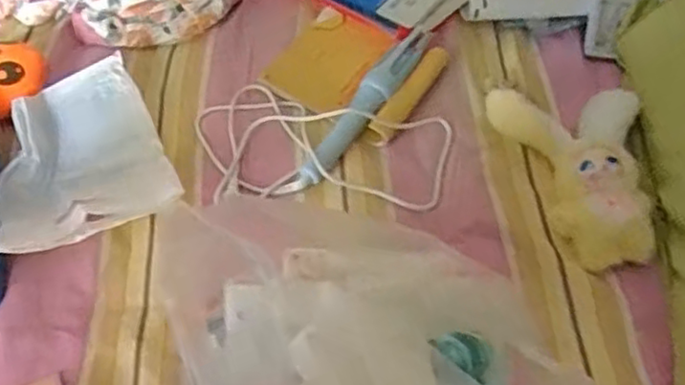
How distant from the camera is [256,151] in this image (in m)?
0.89

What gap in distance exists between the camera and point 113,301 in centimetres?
77.5

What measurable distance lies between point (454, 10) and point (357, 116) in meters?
0.31

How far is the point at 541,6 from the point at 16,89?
781 millimetres

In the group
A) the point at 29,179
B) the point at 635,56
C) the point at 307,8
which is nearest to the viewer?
the point at 29,179

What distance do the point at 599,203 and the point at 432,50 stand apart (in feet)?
1.11

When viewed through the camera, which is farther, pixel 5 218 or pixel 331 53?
pixel 331 53

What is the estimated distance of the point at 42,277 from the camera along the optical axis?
29.99 inches

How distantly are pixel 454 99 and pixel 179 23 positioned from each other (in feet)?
1.46

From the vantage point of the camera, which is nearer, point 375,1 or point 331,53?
point 331,53

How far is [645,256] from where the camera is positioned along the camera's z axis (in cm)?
78.9

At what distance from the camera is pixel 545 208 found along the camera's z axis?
0.81 meters

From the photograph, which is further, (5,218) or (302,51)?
(302,51)

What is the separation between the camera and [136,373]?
2.408 ft

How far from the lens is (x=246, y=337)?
600 millimetres

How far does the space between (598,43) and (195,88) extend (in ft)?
1.96

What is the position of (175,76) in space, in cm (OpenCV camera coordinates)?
(-24.1, -16.8, 95.7)

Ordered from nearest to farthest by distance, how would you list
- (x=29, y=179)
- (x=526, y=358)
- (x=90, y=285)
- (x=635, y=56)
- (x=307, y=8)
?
(x=526, y=358)
(x=90, y=285)
(x=29, y=179)
(x=635, y=56)
(x=307, y=8)

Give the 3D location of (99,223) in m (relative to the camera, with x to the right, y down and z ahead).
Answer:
(-0.285, 0.036, 0.777)

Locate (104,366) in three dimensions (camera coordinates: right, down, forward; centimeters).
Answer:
(-26.6, 19.4, 74.1)

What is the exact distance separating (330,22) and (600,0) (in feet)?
1.36

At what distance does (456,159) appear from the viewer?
887mm

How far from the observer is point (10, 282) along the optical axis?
29.69 inches
